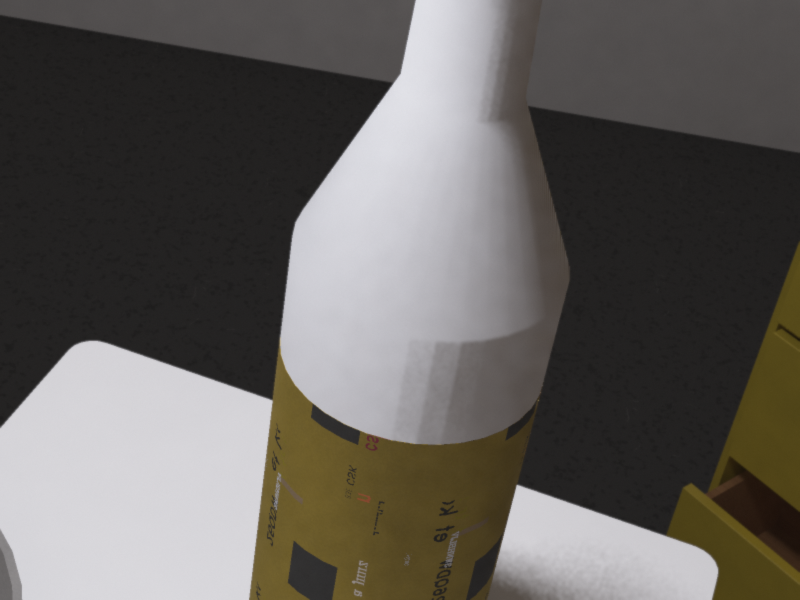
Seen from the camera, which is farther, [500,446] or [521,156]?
[500,446]

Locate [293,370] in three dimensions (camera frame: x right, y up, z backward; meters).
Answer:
(-0.029, -0.019, -0.420)

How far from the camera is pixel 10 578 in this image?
0.492m

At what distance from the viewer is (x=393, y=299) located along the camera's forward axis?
0.386m

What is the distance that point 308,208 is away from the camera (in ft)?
1.352

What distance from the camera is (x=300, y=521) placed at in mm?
442

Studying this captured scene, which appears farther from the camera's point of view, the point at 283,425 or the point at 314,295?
the point at 283,425

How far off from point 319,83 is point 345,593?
225.6 centimetres

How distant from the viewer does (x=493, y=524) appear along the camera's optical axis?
448 mm

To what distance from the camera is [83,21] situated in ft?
8.787

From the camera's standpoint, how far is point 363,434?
16.16 inches

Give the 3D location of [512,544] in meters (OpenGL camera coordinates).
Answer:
(0.043, -0.094, -0.594)

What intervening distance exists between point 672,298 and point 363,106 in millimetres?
653

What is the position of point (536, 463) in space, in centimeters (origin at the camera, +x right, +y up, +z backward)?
(17.5, -20.9, -196.9)

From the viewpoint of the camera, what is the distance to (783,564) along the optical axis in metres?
1.414

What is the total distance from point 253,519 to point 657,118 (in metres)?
2.194

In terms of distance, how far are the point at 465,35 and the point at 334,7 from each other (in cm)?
229.9

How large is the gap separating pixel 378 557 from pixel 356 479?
29 millimetres

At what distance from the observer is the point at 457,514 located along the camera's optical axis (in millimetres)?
431

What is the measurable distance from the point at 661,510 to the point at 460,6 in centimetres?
164.0
